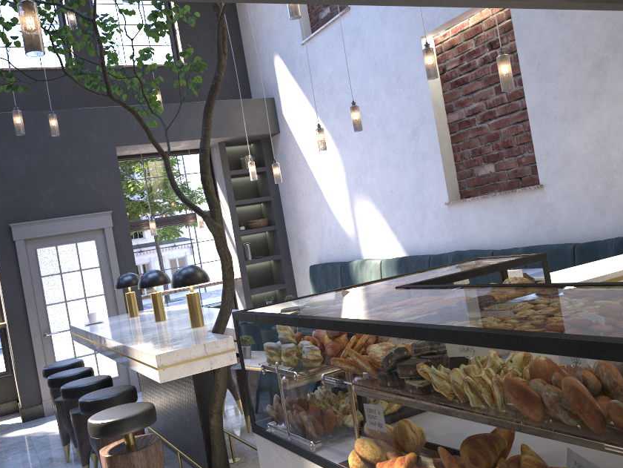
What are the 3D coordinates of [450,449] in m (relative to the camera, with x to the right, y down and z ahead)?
(0.29, 0.45, 1.37)

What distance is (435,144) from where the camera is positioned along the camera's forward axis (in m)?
6.25

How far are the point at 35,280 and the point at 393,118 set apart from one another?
4.46 meters

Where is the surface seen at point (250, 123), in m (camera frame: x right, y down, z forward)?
(-0.84, -1.51, 9.00)

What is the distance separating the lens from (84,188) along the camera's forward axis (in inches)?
314

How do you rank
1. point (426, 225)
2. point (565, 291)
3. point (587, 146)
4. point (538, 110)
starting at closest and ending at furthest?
point (565, 291) → point (587, 146) → point (538, 110) → point (426, 225)

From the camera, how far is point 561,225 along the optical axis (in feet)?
16.6

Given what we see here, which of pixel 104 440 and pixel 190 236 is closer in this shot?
pixel 104 440

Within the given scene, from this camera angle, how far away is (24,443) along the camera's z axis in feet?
21.3

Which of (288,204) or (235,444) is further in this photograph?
(288,204)

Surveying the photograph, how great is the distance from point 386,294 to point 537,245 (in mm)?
3354

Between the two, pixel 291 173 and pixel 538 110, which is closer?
pixel 538 110

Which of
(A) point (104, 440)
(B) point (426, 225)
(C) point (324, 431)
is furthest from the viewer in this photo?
(B) point (426, 225)

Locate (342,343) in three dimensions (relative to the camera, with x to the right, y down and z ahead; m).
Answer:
(0.08, 0.29, 1.72)

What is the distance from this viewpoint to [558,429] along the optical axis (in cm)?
109

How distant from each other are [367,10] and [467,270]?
5.09 metres

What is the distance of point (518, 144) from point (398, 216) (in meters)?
1.76

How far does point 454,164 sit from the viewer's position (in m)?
6.27

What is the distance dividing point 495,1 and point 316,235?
18.7 feet

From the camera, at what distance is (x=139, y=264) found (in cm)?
895

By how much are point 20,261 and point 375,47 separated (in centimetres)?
462

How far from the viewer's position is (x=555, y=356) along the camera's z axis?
1.08 meters

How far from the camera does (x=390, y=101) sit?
6.79m
